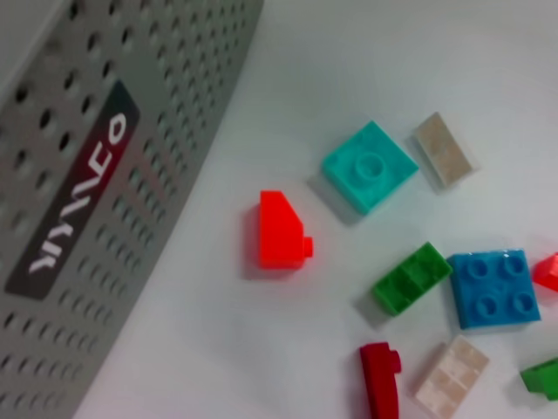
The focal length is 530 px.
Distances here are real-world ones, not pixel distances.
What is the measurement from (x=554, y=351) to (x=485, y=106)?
117mm

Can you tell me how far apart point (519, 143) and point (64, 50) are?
0.713ft

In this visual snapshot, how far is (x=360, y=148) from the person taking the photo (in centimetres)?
24.5

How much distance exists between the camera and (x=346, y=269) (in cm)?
23.5

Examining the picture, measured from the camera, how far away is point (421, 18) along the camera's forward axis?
274 mm

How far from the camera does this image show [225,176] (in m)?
0.247

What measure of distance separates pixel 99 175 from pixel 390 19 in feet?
0.624

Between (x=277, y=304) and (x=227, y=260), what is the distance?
29mm

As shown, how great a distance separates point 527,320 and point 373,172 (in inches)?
3.49

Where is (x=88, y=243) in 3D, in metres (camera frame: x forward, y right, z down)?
(0.152, -0.052, 0.009)

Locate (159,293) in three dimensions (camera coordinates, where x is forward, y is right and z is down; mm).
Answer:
(230, -49, 35)

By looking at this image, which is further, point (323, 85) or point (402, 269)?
point (323, 85)

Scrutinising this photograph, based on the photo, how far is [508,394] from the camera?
22.1 cm

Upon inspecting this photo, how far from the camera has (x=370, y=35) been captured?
0.271 m

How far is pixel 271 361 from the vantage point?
0.222 meters

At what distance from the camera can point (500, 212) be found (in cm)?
24.5

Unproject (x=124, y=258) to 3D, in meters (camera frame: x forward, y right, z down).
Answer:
(0.183, -0.051, 0.016)

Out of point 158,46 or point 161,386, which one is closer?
point 158,46

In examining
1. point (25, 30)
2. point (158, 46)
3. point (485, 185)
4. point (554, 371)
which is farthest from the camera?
point (485, 185)

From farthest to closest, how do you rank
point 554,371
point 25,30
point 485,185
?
point 485,185, point 554,371, point 25,30

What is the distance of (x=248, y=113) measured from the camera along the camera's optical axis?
25.6cm

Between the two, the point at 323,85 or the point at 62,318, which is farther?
the point at 323,85

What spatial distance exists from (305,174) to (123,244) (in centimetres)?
10.1
